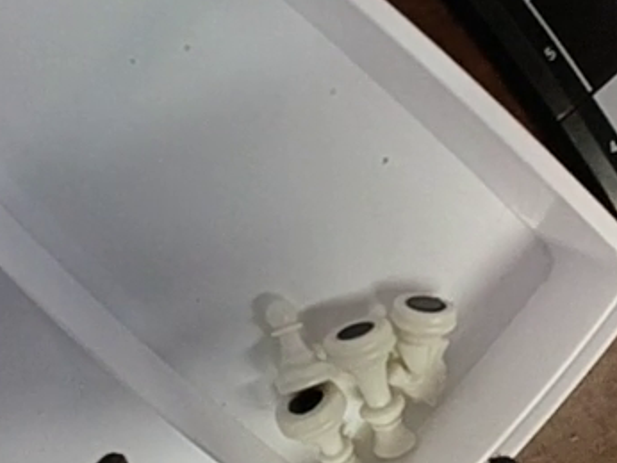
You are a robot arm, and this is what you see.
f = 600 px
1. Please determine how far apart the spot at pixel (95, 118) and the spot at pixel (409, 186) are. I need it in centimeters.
9
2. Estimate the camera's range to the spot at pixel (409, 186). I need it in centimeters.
17
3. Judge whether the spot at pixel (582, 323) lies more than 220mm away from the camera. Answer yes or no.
No.
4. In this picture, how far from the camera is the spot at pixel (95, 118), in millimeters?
159
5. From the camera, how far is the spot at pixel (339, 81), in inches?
6
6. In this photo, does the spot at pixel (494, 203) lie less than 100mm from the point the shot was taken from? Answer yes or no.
No.
